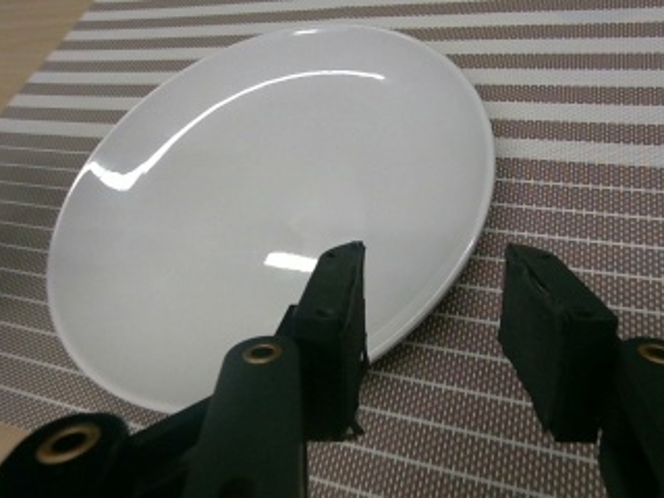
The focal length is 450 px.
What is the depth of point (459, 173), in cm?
18.3
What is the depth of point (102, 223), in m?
0.214
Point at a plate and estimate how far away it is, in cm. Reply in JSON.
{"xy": [310, 146], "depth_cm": 22.1}
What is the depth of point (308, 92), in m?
0.243
